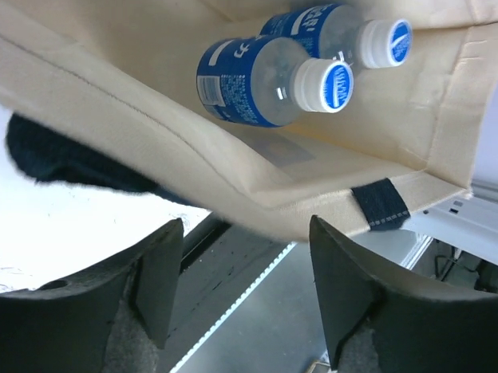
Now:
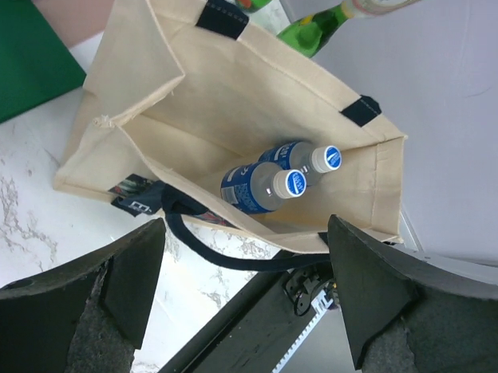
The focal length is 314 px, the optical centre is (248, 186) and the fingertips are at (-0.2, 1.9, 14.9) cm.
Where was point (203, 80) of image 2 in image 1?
out of view
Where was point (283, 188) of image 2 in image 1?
[313, 94]
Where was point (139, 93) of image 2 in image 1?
out of view
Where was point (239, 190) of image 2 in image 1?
[229, 85]
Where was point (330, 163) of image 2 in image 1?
[393, 54]
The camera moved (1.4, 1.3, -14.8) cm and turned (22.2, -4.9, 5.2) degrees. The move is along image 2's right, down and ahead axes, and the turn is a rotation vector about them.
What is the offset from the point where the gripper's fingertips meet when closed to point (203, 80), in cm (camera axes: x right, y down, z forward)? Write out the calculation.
Same point in image 1: out of view, so can't triangulate
Estimated depth: about 35.0 cm
Right of the camera: about -5.0 cm
Down from the camera: about -12.0 cm
From the fingertips = (right, down, depth) - fingertips = (-5.0, -12.0, 35.0) - (-0.2, 1.9, 14.9) = (-4.8, -13.9, 20.1) cm
Would closing now pinch that exact spot? no
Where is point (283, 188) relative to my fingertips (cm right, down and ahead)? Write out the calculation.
Same point in image 1: (313, 94)
Lens distortion: small
With the camera's turn undone = (313, 94) rotated by (-22.2, 4.9, -5.2) degrees = (336, 211)
Shift in x = 336 - 283 = 53 px
Pixels from centre = 336 - 248 = 88 px
Depth = (focal length * move right - pixels from centre * move ahead) / shift = (314 * 1.4 - 88 * (-14.8)) / 53 = (439.6 - (-1302.4)) / 53 = 1742 / 53 = 32.9 cm
Right of the camera = (x - centre x) * depth / focal length = (283 - 248) * 32.9 / 314 = 3.7 cm
Down from the camera = (y - centre y) * depth / focal length = (188 - 186) * 32.9 / 314 = 0.2 cm
From the fingertips = (right, down, depth) - fingertips = (3.7, 0.2, 32.9) - (-0.2, 1.9, 14.9) = (3.9, -1.7, 18.0) cm
Would closing now pinch that exact spot? no
